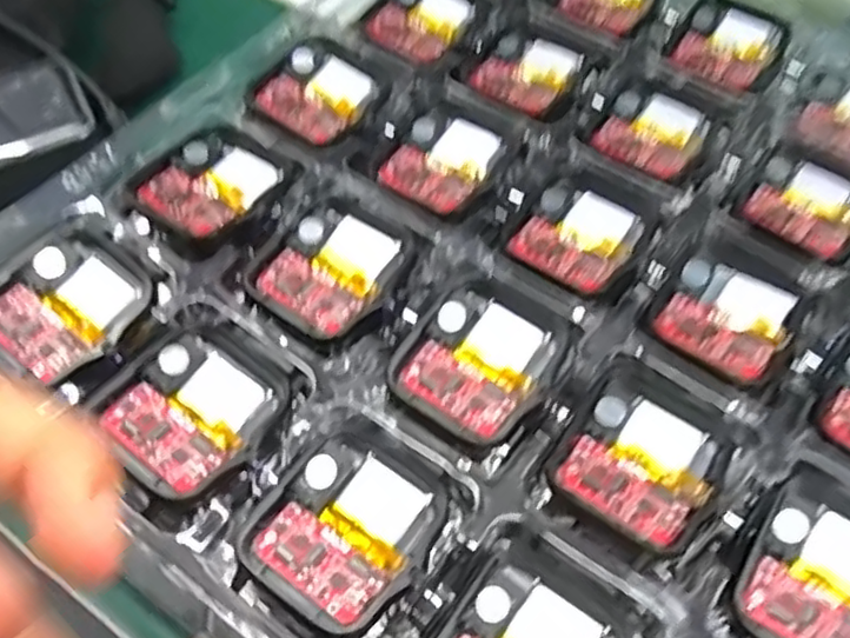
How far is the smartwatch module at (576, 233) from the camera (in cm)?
22.4
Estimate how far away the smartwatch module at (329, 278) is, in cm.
21.3
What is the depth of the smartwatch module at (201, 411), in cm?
18.5
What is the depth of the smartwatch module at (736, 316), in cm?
21.0
